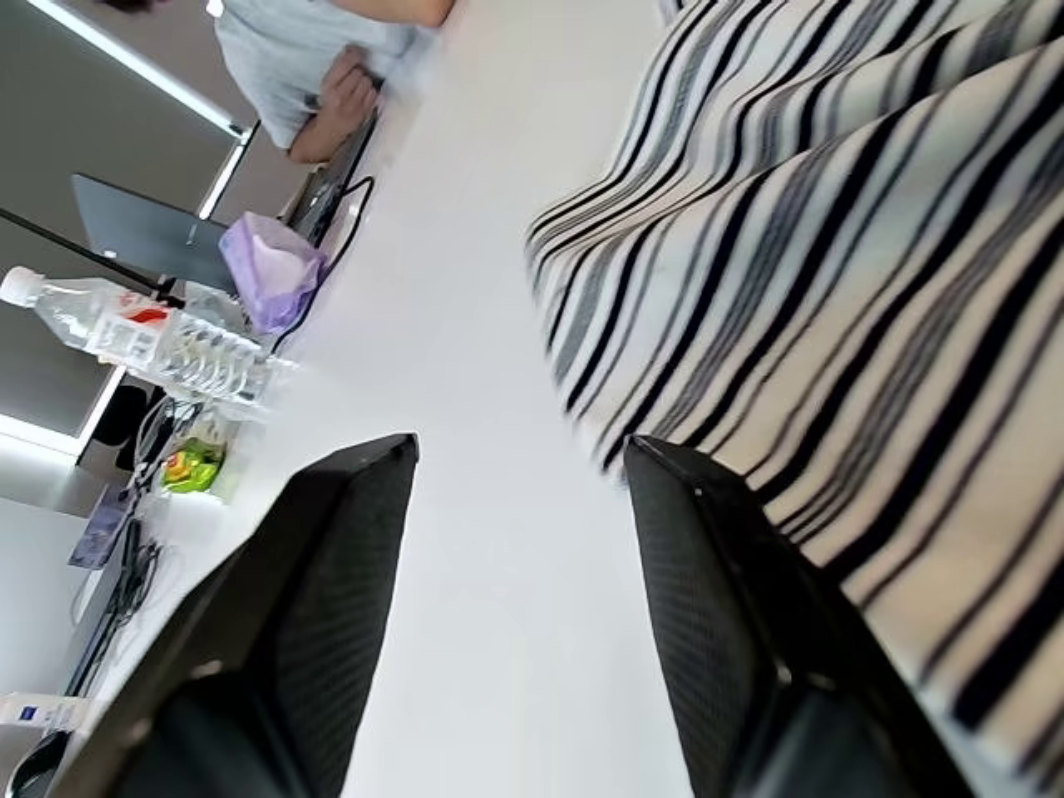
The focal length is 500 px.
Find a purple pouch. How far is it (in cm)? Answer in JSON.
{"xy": [275, 266], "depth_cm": 54.0}
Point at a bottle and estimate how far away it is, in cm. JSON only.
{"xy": [175, 349], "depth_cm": 49.5}
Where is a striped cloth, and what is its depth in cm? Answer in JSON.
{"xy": [803, 283], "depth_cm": 11.8}
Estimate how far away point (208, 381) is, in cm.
52.0
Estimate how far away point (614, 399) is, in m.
0.151
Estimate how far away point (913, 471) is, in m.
0.087
